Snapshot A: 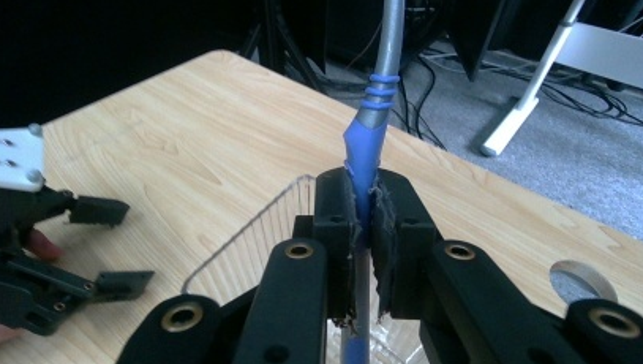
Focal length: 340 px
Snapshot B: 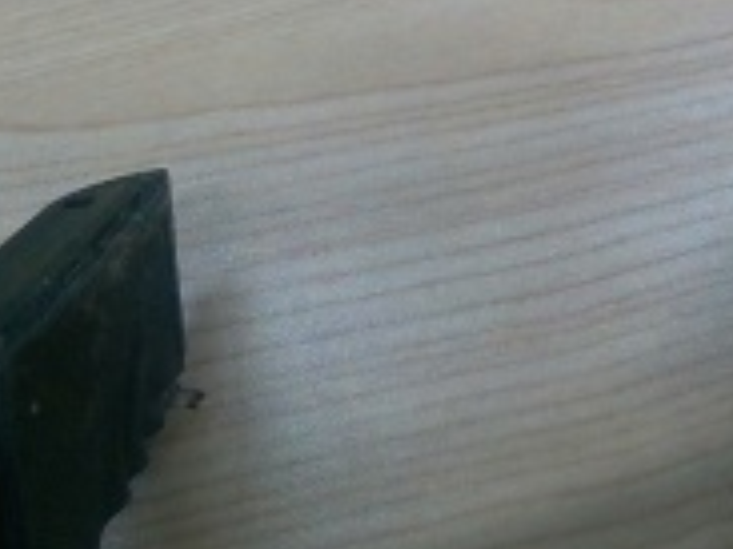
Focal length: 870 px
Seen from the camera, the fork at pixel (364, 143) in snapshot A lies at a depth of 0.10 meters.
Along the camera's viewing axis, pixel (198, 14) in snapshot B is 0.13 meters out.
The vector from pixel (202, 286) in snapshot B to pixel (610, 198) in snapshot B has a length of 0.05 meters.
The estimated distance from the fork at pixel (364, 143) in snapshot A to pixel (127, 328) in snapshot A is 0.25 meters.
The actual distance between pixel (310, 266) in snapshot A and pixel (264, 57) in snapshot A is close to 1.55 meters.
